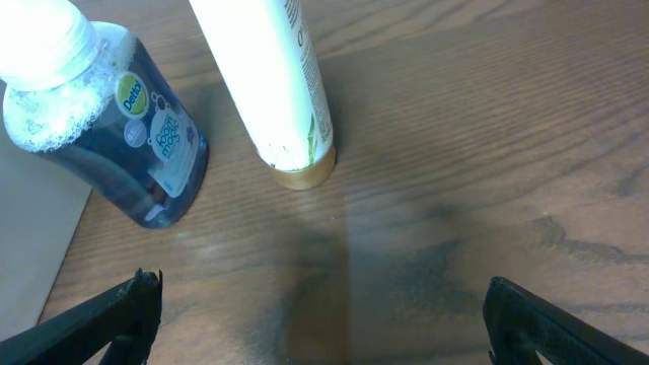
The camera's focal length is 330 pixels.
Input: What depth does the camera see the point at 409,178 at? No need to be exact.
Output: around 0.21 m
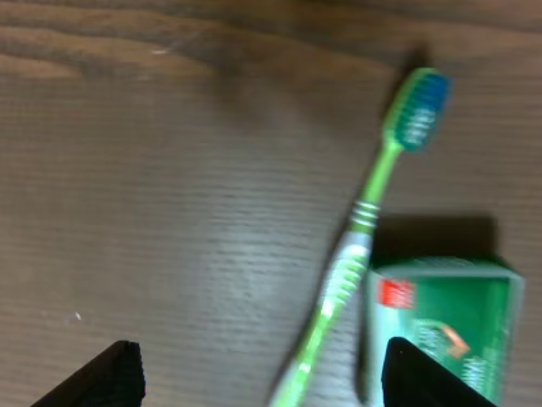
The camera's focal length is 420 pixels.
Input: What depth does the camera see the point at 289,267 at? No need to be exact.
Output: around 0.20 m
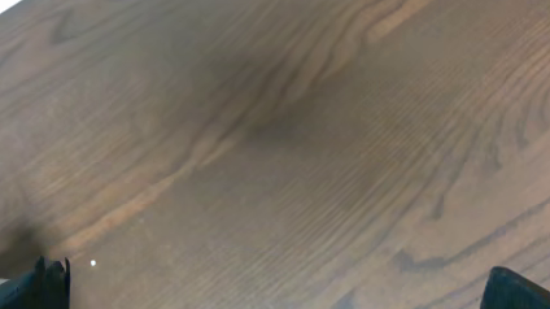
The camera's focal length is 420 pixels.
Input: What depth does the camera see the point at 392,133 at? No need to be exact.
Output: around 0.42 m
